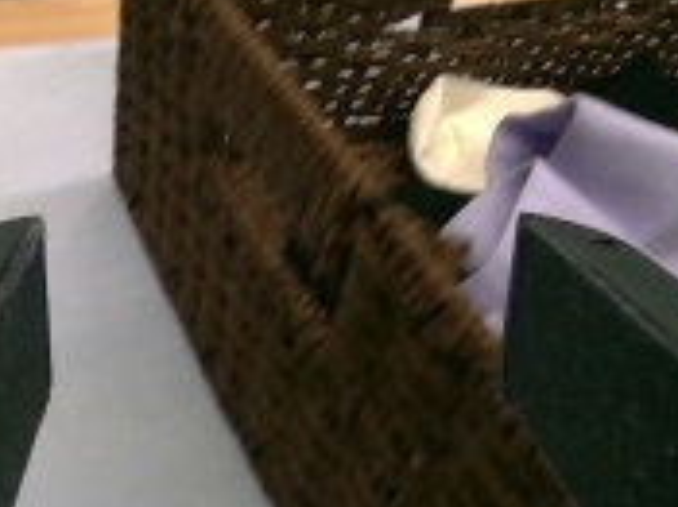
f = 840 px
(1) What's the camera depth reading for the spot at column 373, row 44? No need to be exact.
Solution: Looks like 369 mm.
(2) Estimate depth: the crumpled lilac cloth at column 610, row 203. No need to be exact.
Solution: About 329 mm from the camera.
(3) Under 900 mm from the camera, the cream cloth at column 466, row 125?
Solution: yep
